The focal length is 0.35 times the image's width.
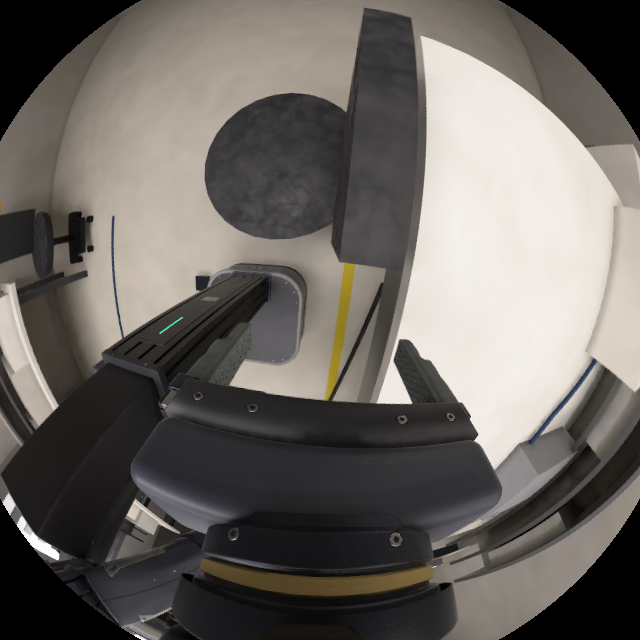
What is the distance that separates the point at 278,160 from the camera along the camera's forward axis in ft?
1.693

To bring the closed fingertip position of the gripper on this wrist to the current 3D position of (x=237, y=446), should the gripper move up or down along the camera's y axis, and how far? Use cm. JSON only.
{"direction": "down", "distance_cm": 1.7}

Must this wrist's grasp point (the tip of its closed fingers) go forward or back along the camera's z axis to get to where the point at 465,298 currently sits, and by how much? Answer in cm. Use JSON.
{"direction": "forward", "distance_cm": 16.6}

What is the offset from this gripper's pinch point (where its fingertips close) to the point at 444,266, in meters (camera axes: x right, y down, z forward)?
(0.197, -0.104, 0.148)

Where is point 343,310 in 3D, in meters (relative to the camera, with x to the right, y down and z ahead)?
(0.133, -0.054, 1.241)

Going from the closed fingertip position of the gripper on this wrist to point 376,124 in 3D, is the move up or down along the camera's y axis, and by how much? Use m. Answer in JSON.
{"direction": "up", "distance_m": 0.194}

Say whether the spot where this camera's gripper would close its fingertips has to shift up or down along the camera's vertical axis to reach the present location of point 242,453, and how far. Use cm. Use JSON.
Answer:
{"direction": "down", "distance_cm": 1.8}

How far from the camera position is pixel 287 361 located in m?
1.090

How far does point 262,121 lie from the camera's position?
0.469 meters

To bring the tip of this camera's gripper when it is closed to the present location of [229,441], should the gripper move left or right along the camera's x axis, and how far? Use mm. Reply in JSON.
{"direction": "left", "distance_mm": 29}

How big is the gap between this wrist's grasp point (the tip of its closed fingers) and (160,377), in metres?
0.278

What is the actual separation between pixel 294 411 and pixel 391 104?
251mm

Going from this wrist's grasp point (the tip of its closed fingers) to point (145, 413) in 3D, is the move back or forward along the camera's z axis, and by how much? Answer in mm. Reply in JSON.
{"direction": "forward", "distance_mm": 78}

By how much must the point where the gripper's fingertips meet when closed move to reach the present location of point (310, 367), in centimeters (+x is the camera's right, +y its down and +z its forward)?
(-6.5, 28.8, 123.4)

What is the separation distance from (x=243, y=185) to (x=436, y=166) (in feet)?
1.762

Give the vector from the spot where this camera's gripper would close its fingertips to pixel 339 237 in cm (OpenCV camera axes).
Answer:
(1.7, -10.5, 5.9)

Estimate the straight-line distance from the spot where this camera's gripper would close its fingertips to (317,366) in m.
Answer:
1.260

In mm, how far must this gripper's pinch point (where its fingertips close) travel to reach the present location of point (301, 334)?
974

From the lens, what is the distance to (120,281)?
120.3cm

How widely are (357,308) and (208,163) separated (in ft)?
3.329
